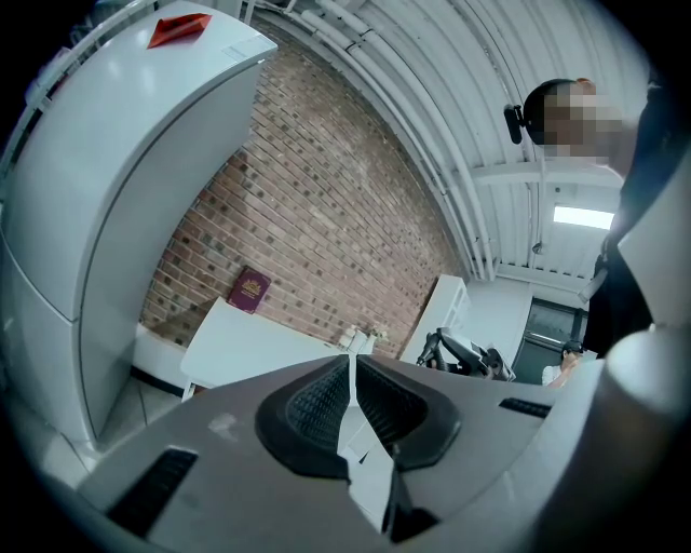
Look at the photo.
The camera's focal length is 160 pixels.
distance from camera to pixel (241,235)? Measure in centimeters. 73.6 cm
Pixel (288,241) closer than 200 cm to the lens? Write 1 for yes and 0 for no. 1
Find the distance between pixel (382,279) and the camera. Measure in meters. 1.344 m
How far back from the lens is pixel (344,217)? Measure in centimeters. 105.1 cm
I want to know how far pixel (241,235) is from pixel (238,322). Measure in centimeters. 43.2 cm
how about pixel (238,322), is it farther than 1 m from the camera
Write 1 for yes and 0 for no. 0
